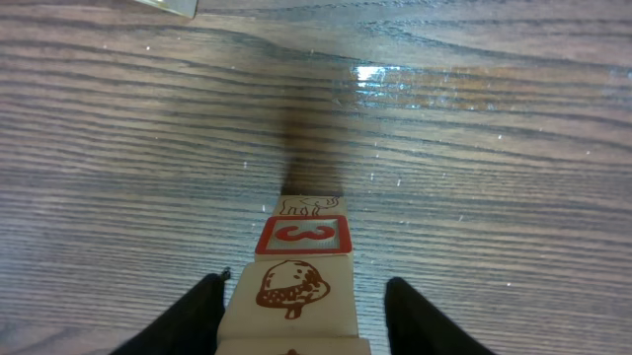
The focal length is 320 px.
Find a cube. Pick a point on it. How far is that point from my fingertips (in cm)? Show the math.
Where the fingertips would meet: at (312, 293), depth ≈ 9.5 cm
Cube: at (292, 302), depth ≈ 7.4 cm
Ahead = object depth - fingertip depth = 7.4 - 9.5 = -2.1 cm
Right of the fingertips ≈ -0.5 cm
Down from the fingertips ≈ -0.6 cm
Straight-line distance = √(ahead² + right² + down²) = √((-2.1)² + (-0.5)² + (-0.6)²) = 2.2 cm
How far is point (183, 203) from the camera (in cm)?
15.6
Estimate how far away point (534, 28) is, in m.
0.131
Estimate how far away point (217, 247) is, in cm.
16.2
